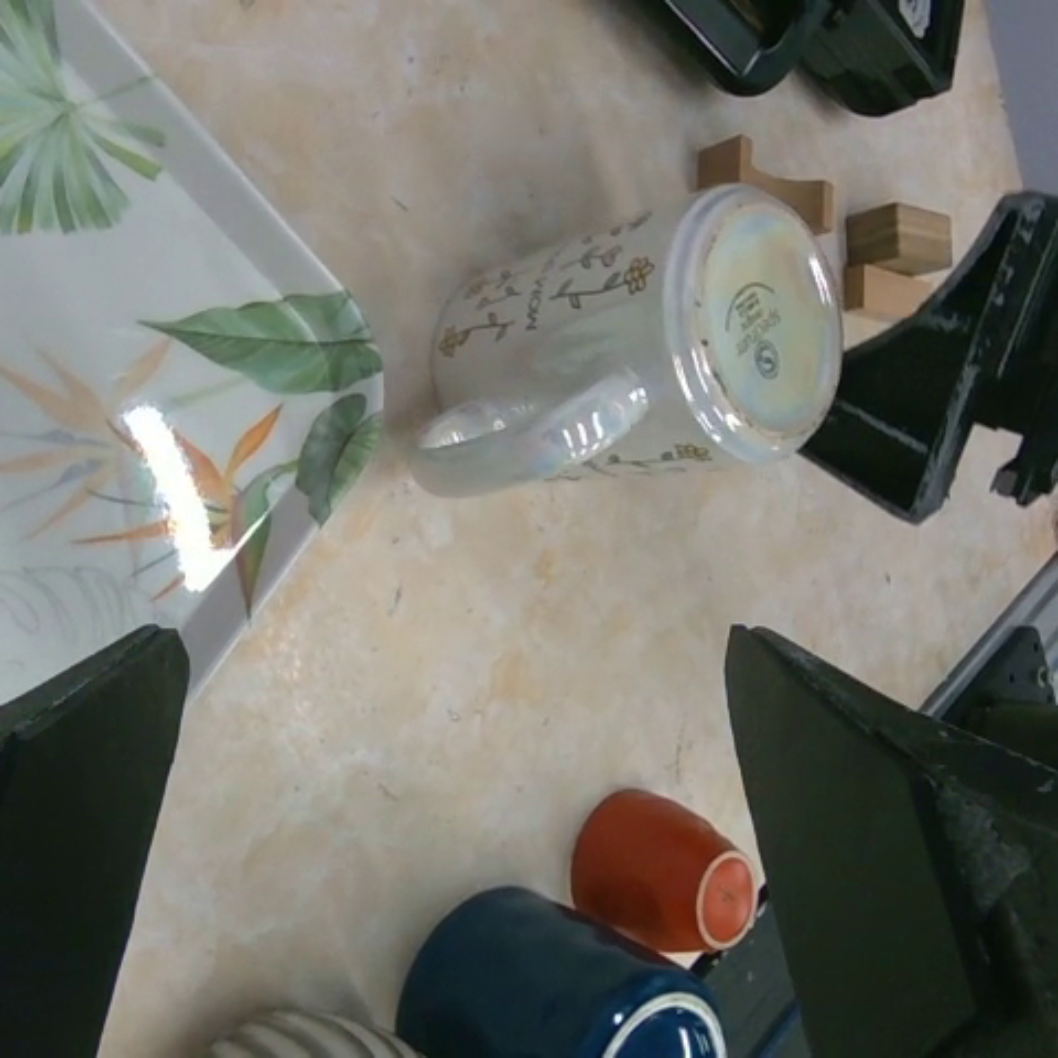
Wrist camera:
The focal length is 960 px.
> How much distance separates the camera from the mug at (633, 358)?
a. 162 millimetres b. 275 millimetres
b
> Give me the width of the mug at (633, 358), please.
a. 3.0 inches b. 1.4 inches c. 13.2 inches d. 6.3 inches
a
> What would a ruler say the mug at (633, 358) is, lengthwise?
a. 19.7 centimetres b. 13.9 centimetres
b
